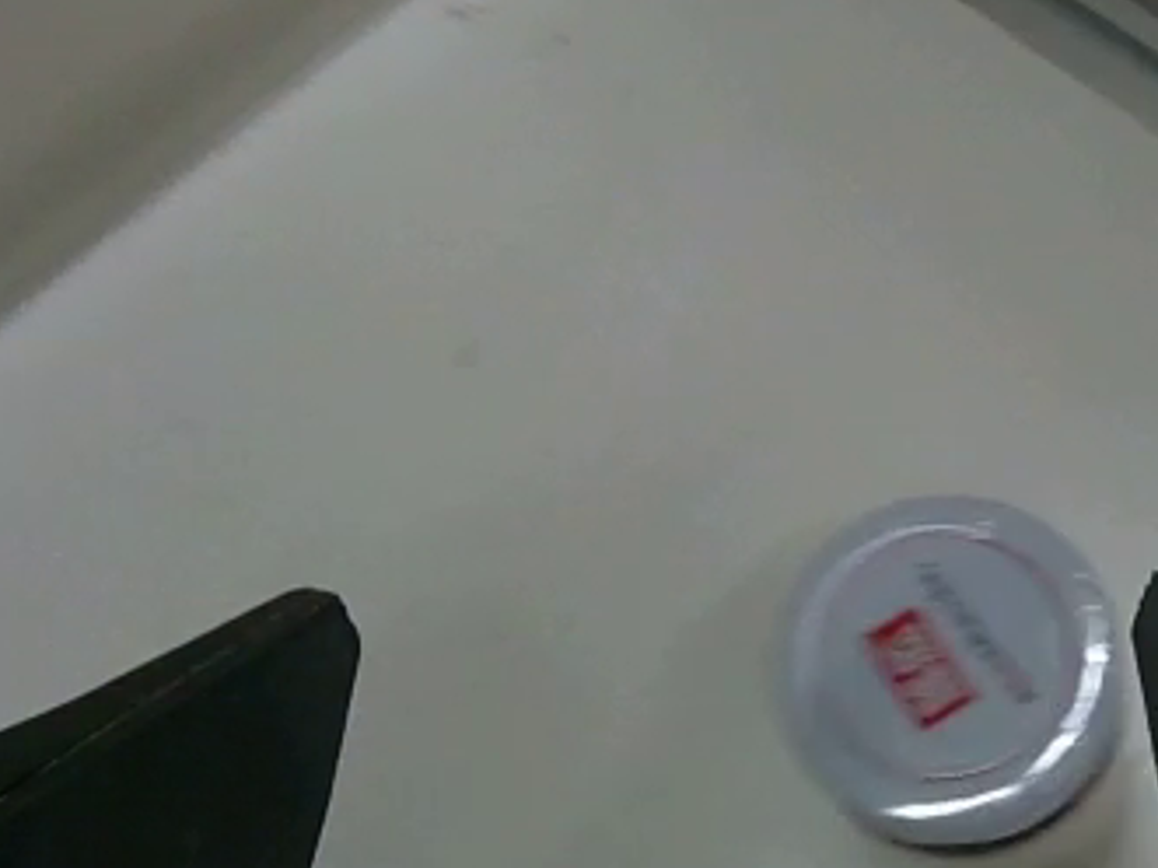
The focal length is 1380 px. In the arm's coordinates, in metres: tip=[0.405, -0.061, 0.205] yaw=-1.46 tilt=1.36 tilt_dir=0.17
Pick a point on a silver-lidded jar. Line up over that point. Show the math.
Silver-lidded jar: pixel (956, 684)
Where the gripper would land: (893, 795)
Gap right in the image ≈ 0.012 m
Gap up in the image ≈ 0.018 m
Image right, in the arm's axes = (cos(yaw), sin(yaw)) = (cos(-1.46), sin(-1.46)) = (0.111, -0.994)
Image up, in the arm's axes = (-sin(yaw), cos(yaw)) = (0.994, 0.111)
Move = gap right × image right + gap up × image up = 0.012 × (0.111, -0.994) + 0.018 × (0.994, 0.111) = (0.019, -0.010) m
Goal = tip + move = (0.405, -0.061) + (0.019, -0.010) = (0.424, -0.071) m
Length of the move = √(0.019² + (-0.010)²) = 0.021 m
Lined up before the move (within 0.02 m)? 0.021 ≥ 0.02, so no
